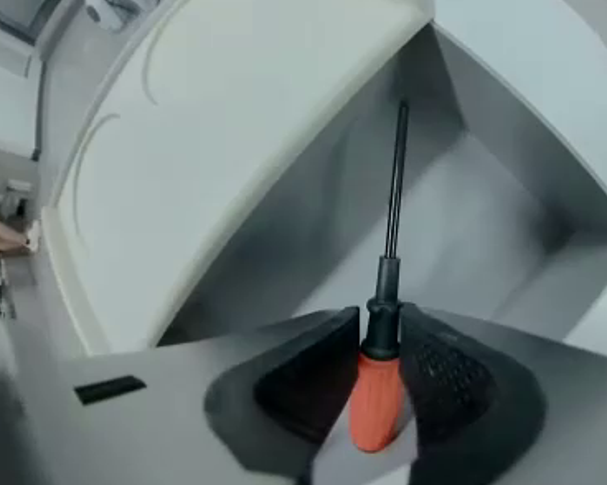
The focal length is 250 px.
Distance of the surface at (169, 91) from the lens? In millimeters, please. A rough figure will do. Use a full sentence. The camera is separated from the surface at (169, 91) by 103 mm.
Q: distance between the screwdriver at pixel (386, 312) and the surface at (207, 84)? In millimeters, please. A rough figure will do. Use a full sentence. Taking depth into account, the screwdriver at pixel (386, 312) and the surface at (207, 84) are 121 mm apart.
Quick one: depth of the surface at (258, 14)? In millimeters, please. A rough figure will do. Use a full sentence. Relative to the camera, the surface at (258, 14) sits at a depth of 79 mm.
